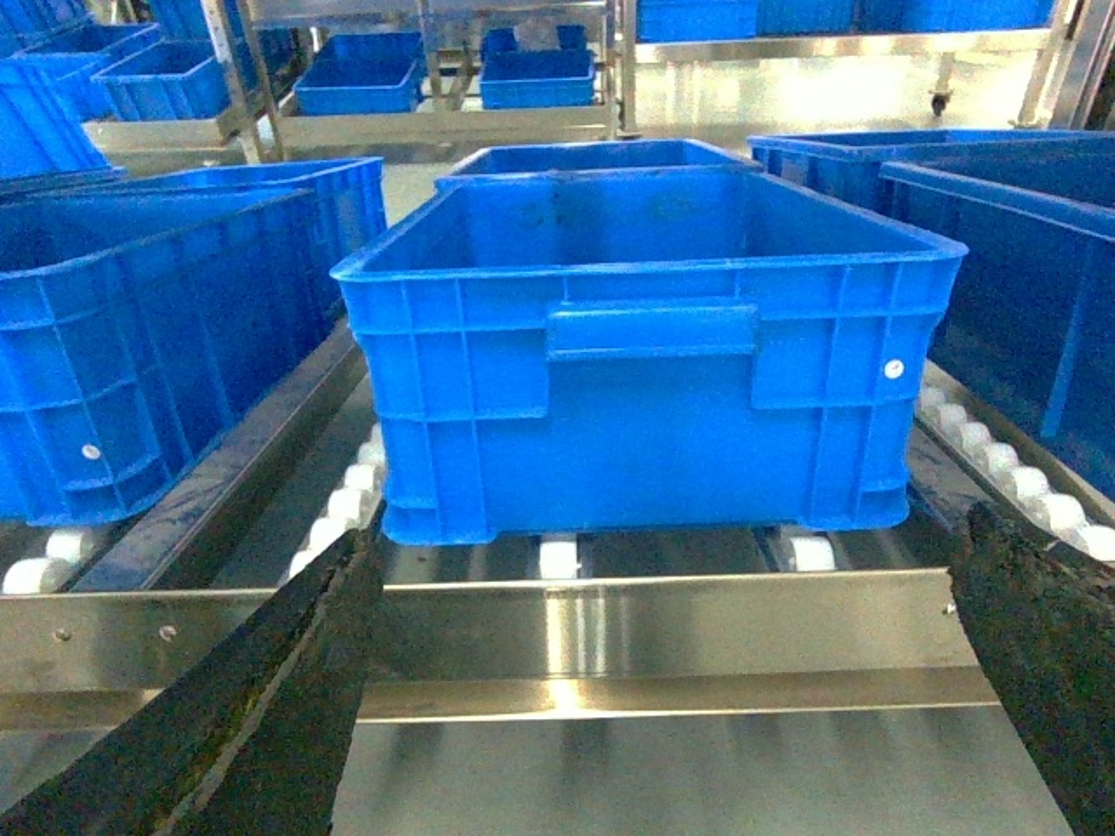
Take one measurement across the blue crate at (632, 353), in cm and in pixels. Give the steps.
Real size: about 29.3 cm
Edge pixels: (370, 363), (927, 342)
Size in the image = sqrt((927 - 370)^2 + (363 - 342)^2) = 557 px
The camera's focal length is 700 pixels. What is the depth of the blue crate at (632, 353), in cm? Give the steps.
Depth = focal length * real size / size in the image = 700 * 29.3 / 557 = 36.8 cm
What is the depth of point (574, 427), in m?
0.381
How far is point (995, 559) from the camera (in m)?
0.089
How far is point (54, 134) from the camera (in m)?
1.015
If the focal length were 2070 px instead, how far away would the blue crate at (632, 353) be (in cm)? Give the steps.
Depth = focal length * real size / size in the image = 2070 * 29.3 / 557 = 108.9 cm
